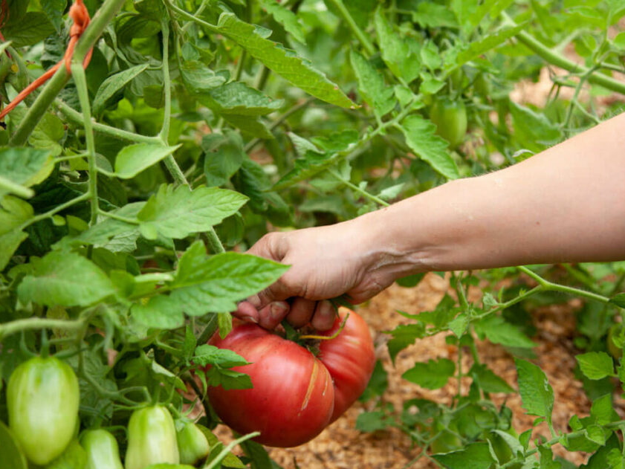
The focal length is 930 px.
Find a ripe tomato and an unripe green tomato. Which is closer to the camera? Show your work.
Ripe tomato: pixel (293, 381), depth ~ 67.6 cm
Unripe green tomato: pixel (42, 407), depth ~ 50.3 cm
Comparison: 50.3 < 67.6
Closer to the camera: unripe green tomato
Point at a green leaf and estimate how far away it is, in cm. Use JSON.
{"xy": [282, 61], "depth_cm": 66.2}
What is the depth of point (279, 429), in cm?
68.2
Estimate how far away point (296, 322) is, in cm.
73.5
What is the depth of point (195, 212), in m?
0.576
